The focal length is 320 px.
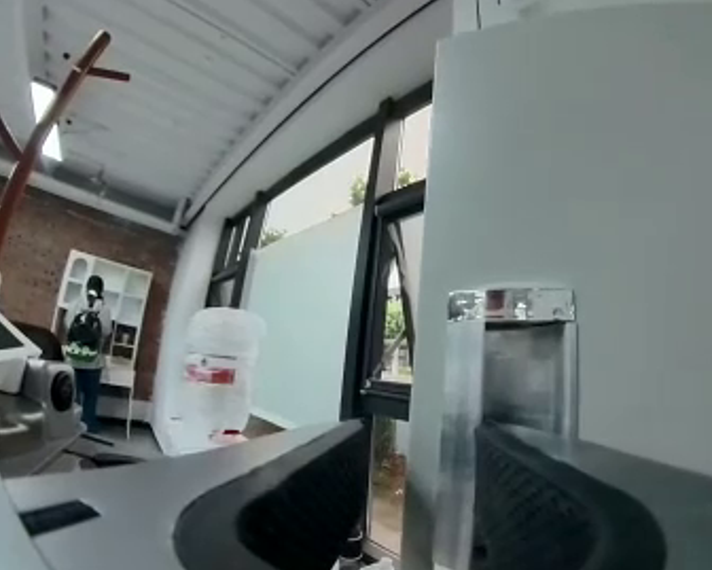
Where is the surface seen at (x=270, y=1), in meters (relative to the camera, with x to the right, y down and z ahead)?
(-0.531, -1.504, 1.375)

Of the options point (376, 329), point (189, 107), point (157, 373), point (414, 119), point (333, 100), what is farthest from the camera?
point (157, 373)

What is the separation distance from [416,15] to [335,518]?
1699mm

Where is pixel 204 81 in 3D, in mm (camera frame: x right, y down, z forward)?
(-1132, -1412, 1995)

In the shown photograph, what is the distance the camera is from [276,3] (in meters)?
1.388

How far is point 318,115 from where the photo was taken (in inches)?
74.64

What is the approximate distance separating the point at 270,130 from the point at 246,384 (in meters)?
1.816

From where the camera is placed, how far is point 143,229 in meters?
3.877

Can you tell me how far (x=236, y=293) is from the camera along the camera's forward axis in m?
2.824

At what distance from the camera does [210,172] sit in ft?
10.504

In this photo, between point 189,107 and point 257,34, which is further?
point 189,107

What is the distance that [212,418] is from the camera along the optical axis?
109.5cm

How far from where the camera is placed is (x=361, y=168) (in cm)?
182.5

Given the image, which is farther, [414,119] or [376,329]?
[414,119]

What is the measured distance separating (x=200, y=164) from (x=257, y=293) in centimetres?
161.0

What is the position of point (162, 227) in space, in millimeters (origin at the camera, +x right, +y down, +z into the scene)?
(-2529, -702, 3932)

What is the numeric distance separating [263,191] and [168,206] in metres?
1.896

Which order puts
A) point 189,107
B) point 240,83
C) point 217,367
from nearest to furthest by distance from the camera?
point 217,367
point 240,83
point 189,107

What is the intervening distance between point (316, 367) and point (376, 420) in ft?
1.496

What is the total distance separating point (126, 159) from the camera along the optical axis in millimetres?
3058

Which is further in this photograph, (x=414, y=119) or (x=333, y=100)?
(x=333, y=100)

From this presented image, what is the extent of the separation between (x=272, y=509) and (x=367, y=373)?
127.3 cm

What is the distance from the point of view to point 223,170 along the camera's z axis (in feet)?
9.416
